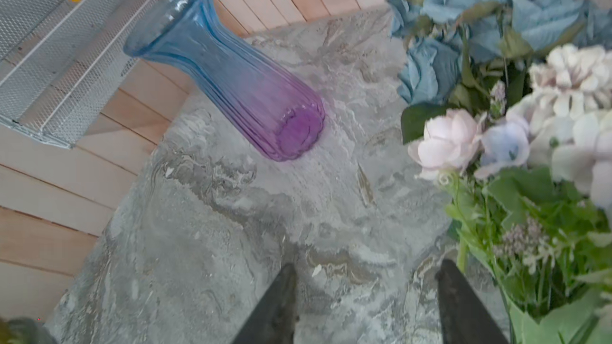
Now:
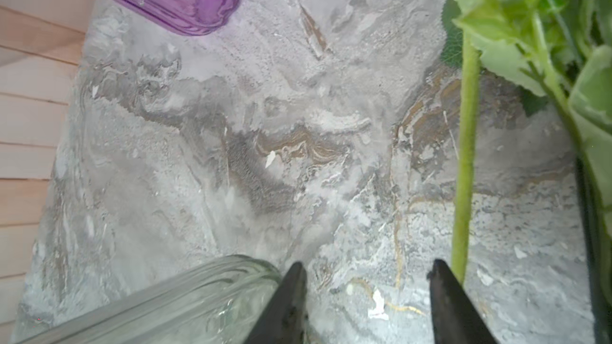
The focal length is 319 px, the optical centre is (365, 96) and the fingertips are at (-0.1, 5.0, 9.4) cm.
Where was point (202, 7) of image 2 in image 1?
[283, 140]
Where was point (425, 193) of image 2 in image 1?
[426, 323]
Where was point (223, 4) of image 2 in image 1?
[301, 144]
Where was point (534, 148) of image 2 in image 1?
[496, 308]
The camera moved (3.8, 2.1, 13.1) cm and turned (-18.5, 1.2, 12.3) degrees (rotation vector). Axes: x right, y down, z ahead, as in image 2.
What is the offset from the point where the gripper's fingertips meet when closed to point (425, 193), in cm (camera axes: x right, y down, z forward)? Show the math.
Match in image 1: (426, 323)
Lens distortion: small, but non-square pixels can throw off triangulation
Depth ≈ 16.8 cm
Right of the camera ≈ 3.2 cm
Down from the camera ≈ 4.8 cm
From the fingertips = (right, down, depth) - fingertips = (3.2, 4.8, 16.8) - (-0.1, 5.0, 9.4) = (3.3, -0.2, 7.4) cm
If I closed now, would that point be between the fingertips? no
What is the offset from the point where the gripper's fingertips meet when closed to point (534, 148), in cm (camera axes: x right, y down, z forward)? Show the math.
Match in image 1: (496, 308)
Lens distortion: small, but non-square pixels can throw off triangulation
Depth ≈ 14.5 cm
Right of the camera ≈ 7.7 cm
Down from the camera ≈ 2.2 cm
From the fingertips = (right, down, depth) - fingertips = (7.7, 2.2, 14.5) - (-0.1, 5.0, 9.4) = (7.8, -2.8, 5.1) cm
If I closed now, would that point be between the fingertips? no
